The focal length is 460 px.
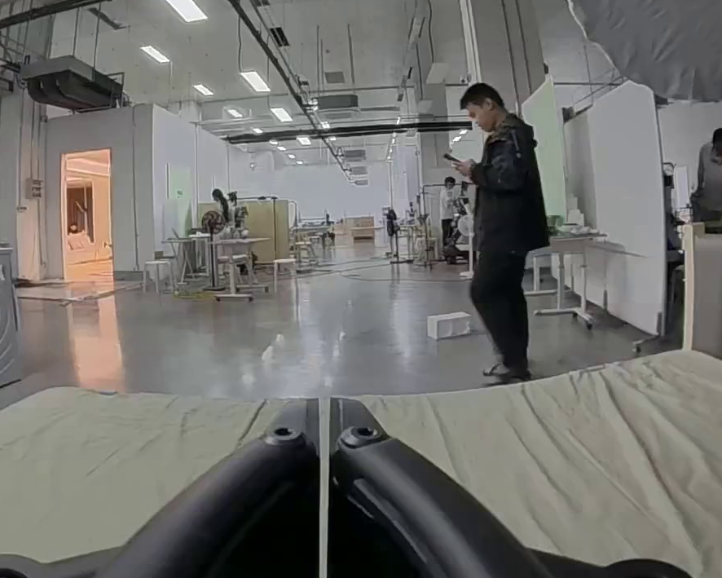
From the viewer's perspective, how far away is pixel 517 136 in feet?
7.453

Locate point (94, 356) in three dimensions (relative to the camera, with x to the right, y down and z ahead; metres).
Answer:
(-2.026, 0.599, 3.204)

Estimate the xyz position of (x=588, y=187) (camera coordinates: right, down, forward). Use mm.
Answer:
(2035, -819, 3751)

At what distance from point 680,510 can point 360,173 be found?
7566 mm

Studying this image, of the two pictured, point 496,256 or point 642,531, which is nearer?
point 642,531

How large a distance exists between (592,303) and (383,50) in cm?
627.6

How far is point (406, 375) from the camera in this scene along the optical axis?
2858mm

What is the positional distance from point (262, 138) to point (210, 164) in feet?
3.385

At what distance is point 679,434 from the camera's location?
79.1cm

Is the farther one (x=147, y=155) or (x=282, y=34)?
(x=282, y=34)

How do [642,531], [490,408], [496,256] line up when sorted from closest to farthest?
[642,531] → [490,408] → [496,256]

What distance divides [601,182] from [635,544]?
11.665 ft

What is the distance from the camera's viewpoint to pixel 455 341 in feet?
11.491

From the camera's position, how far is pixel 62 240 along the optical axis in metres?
6.561

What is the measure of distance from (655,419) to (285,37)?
346.17 inches

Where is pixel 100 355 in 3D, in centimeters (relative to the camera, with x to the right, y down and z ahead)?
(-199.7, 59.3, 324.4)

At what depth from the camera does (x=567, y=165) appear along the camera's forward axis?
418.7 centimetres

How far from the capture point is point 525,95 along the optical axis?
583.4cm

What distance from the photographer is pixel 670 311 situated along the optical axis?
272.4 centimetres

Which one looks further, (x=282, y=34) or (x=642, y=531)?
(x=282, y=34)

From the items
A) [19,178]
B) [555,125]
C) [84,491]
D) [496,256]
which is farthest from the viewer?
[19,178]

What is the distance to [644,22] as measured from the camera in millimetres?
1084

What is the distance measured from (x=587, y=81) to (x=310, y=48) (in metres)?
4.993
